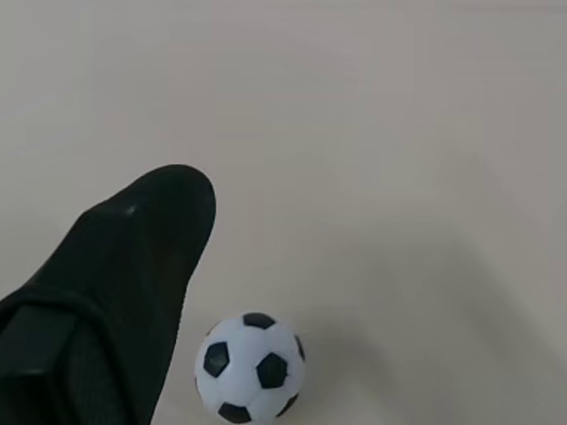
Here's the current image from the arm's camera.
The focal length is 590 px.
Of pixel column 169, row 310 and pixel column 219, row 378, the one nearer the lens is pixel column 169, row 310.
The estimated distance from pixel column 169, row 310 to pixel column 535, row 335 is 8 centimeters.
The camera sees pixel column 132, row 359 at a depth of 7 centimeters.
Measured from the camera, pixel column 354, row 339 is 13 centimeters away.
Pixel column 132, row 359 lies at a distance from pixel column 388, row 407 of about 6 centimeters.
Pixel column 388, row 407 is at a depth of 12 centimeters.
